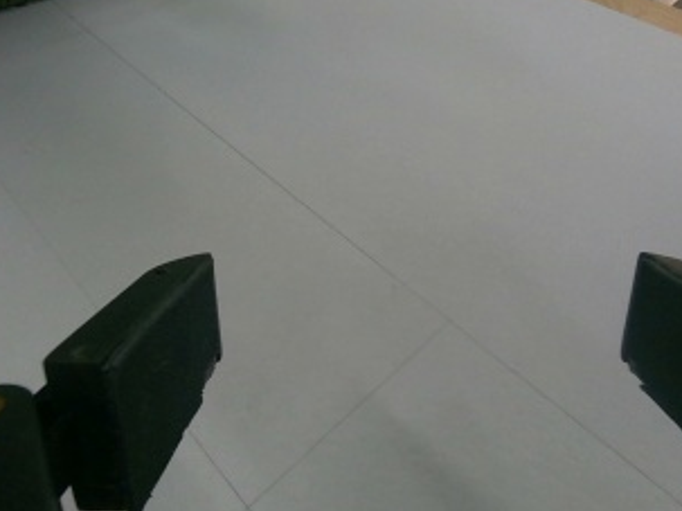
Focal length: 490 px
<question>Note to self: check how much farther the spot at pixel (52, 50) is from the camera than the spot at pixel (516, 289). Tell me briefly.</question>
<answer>Estimated 113 mm.</answer>
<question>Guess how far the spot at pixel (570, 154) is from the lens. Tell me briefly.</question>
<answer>Maybe 248 mm.</answer>
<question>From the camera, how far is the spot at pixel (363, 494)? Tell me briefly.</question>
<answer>151 mm, roughly.</answer>
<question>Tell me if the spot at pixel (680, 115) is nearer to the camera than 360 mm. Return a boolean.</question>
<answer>True</answer>
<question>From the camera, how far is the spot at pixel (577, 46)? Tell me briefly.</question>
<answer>About 316 mm from the camera.</answer>
